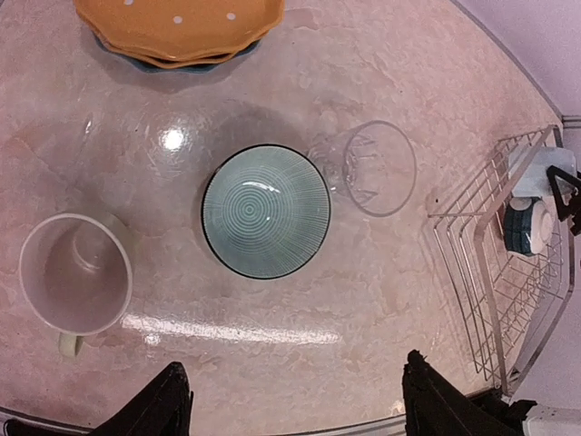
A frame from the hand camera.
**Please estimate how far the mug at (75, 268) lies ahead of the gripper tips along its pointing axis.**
Close to 14.2 cm.

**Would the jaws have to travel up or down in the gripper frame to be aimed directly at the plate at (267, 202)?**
Shift down.

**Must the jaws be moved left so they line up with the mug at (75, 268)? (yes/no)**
Yes

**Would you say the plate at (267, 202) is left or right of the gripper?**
I'm going with left.

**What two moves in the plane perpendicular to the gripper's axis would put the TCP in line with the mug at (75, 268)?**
Shift 20.0 cm left and 6.4 cm down.

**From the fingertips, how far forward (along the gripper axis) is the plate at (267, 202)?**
20.8 cm or so.

